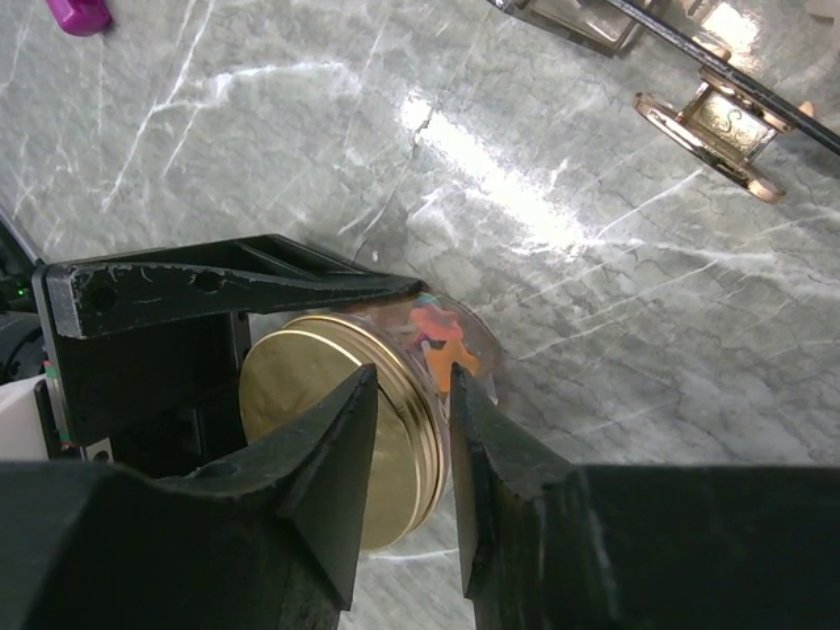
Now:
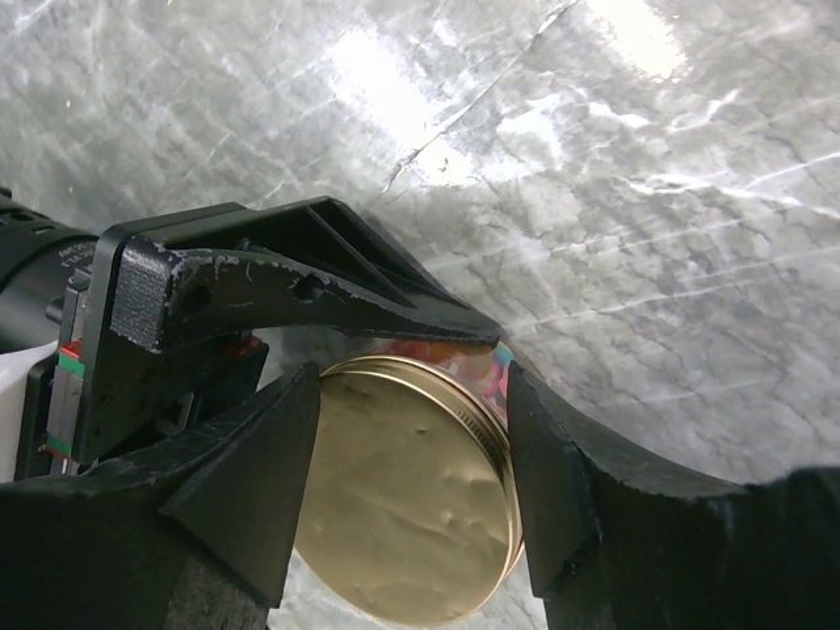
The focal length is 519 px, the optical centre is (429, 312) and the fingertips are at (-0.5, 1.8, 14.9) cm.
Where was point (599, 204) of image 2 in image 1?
[493, 269]
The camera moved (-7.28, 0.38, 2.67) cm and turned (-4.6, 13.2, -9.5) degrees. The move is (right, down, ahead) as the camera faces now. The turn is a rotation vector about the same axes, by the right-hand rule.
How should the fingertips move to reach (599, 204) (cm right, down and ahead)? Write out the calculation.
In image 1: (493, 269)
Lens distortion: small
Corrected for the turn = (493, 269) rotated by (4.6, -13.2, 9.5) degrees = (383, 228)
Parallax in x = 383 - 599 = -216 px
Pixels from centre = 383 - 429 = -46 px
Depth = (focal length * move right - pixels from centre * move ahead) / parallax = (519 * (-7.28) - (-46) * 2.67) / (-216) = (-3778.32 - (-122.82)) / (-216) = -3655.5 / (-216) = 16.9 cm
Right of the camera = (x - centre x) * depth / focal length = (599 - 429) * 16.9 / 519 = 5.5 cm
Down from the camera = (y - centre y) * depth / focal length = (204 - 312) * 16.9 / 519 = -3.5 cm
From the fingertips = (right, down, depth) - fingertips = (5.5, -3.5, 16.9) - (-0.5, 1.8, 14.9) = (6.0, -5.3, 2.0) cm
If I closed now, would that point be between the fingertips? no
